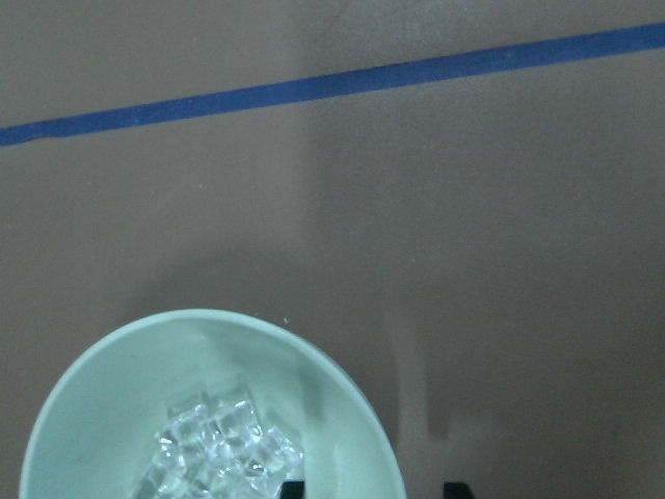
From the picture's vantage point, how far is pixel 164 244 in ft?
0.728

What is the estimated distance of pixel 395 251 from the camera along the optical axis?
20.1 centimetres

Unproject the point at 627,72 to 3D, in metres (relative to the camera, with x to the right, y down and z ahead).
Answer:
(0.114, -0.069, 0.187)

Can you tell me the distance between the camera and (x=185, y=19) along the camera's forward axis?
225 mm

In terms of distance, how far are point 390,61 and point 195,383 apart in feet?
0.530

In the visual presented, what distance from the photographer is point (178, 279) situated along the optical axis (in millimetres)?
220

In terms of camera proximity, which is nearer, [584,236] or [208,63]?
[584,236]

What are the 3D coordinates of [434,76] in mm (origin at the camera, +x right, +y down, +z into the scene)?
(42, -72, 201)

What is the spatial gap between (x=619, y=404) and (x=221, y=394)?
0.159 metres

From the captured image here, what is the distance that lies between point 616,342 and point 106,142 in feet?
0.782

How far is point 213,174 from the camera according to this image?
21.9 cm

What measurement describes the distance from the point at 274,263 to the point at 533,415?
0.398 ft

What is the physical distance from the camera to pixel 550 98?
19.2 centimetres

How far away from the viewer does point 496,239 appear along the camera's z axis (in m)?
0.193

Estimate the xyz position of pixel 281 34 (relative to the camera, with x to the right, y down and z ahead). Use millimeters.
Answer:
(-24, -96, 215)

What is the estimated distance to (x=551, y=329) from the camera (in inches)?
7.39

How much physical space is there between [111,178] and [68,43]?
7.3cm

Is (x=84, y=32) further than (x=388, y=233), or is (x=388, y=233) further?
(x=84, y=32)

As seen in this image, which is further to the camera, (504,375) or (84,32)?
(84,32)

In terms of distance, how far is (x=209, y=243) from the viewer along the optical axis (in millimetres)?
218

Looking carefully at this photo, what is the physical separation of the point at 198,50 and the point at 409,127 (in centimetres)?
10.5
